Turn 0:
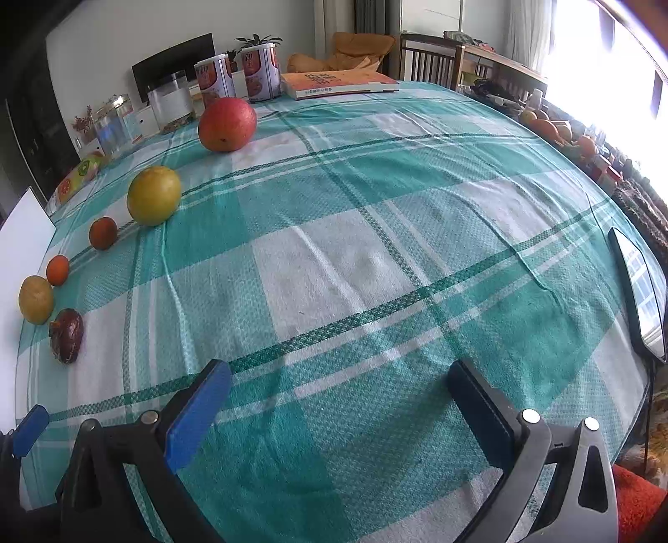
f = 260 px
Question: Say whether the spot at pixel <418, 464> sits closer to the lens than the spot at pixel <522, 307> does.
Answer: yes

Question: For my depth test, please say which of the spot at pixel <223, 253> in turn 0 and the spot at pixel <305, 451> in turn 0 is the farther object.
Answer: That's the spot at pixel <223, 253> in turn 0.

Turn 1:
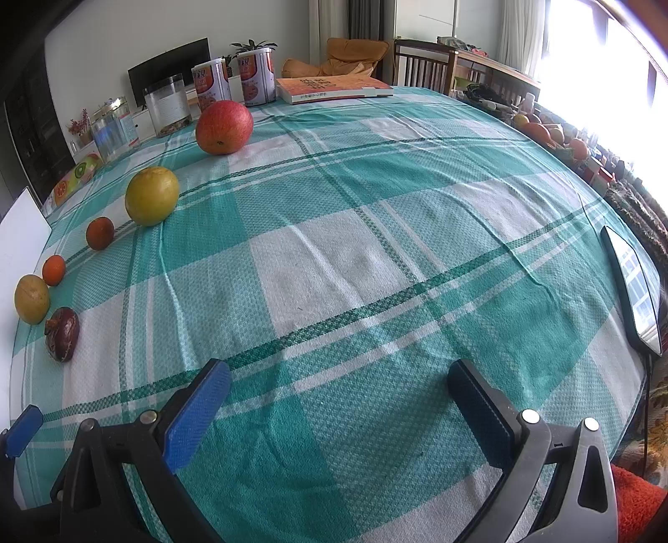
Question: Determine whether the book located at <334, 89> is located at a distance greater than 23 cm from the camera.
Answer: yes

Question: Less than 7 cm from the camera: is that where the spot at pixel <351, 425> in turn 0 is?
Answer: no

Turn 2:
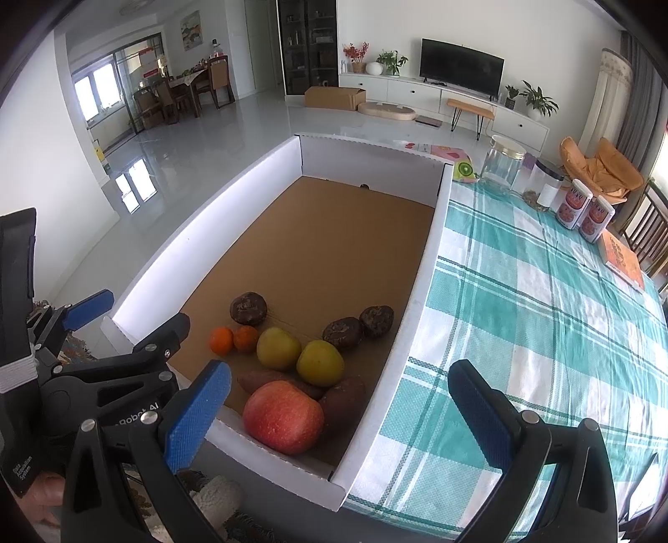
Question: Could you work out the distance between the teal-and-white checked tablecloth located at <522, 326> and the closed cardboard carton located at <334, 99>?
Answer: I'd say 281.4 cm.

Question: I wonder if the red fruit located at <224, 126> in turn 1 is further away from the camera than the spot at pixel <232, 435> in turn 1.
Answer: yes

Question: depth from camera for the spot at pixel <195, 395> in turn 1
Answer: Its depth is about 7.6 cm.

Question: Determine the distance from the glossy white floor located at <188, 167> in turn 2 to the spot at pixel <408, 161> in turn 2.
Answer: Estimated: 216.6 cm.

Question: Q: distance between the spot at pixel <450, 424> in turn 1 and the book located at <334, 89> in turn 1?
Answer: Looks like 49.2 cm.

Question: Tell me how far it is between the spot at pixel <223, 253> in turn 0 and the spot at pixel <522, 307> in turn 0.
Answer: They're about 18.7 cm apart.

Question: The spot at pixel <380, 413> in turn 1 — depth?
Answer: Roughly 9.7 cm from the viewpoint.

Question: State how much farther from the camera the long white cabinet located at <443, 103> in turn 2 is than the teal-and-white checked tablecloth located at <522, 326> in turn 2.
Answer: The long white cabinet located at <443, 103> in turn 2 is farther by 166.3 cm.

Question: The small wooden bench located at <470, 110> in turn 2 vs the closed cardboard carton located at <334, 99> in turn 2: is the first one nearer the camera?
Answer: yes

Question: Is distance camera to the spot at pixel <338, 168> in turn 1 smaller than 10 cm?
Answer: no

